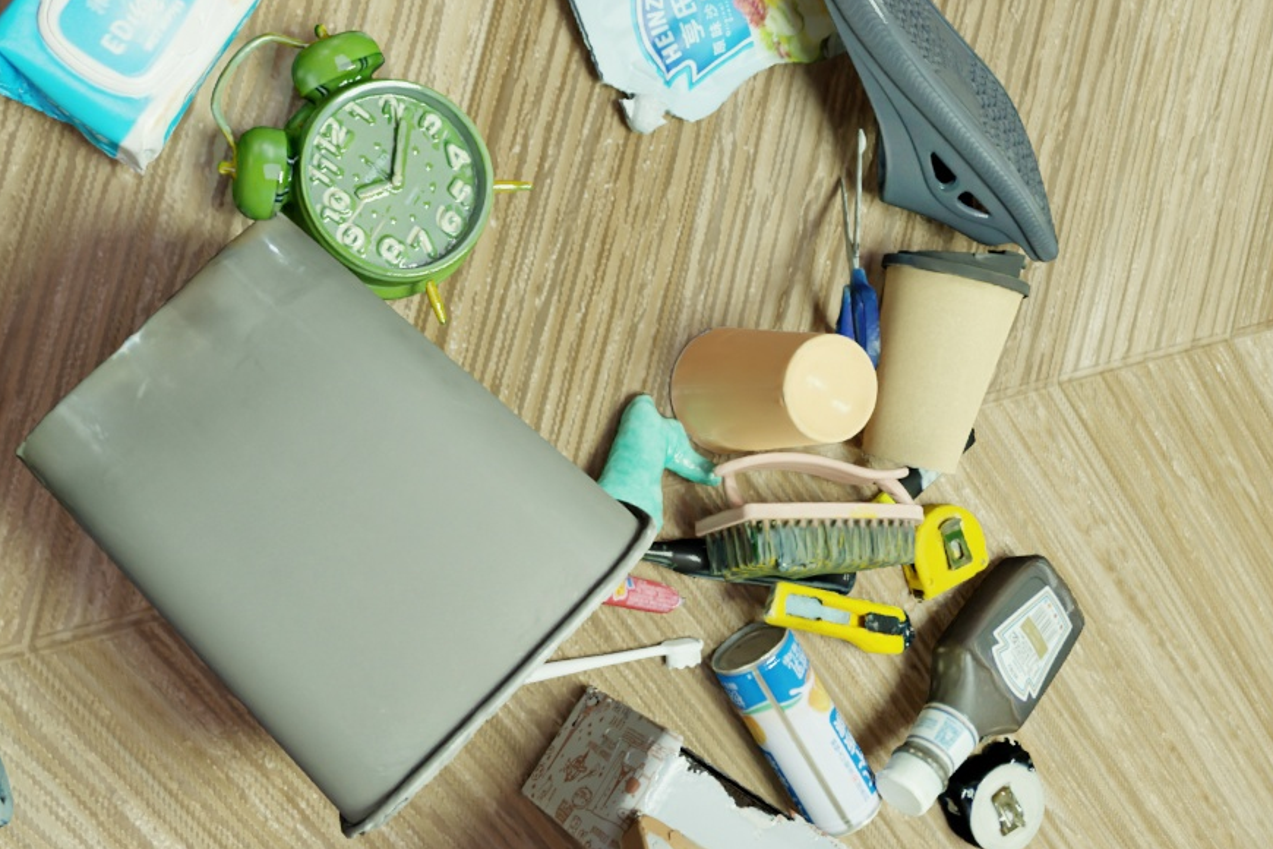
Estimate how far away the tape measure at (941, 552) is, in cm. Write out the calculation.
Opposite edges: (936, 503), (936, 597)
Actual size across the view ≈ 6.1 cm
Size in the image = 597 - 503 = 94 px
Focal length ≈ 1340 px
Depth = focal length * actual size / size in the image = 1340 * 6.1 / 94 = 87.0 cm
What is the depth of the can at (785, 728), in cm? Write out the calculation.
Opposite edges: (739, 629), (859, 830)
Actual size across the view ≈ 14.4 cm
Size in the image = sqrt((859 - 739)^2 + (830 - 629)^2) = 234 px
Depth = focal length * actual size / size in the image = 1340 * 14.4 / 234 = 82.5 cm
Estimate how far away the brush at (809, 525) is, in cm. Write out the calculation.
Opposite edges: (696, 524), (924, 514)
Actual size across the view ≈ 13.7 cm
Size in the image = sqrt((924 - 696)^2 + (524 - 514)^2) = 228 px
Depth = focal length * actual size / size in the image = 1340 * 13.7 / 228 = 80.5 cm
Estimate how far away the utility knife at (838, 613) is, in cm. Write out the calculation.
Opposite edges: (767, 602), (913, 637)
Actual size across the view ≈ 9.3 cm
Size in the image = sqrt((913 - 767)^2 + (637 - 602)^2) = 150 px
Depth = focal length * actual size / size in the image = 1340 * 9.3 / 150 = 83.1 cm
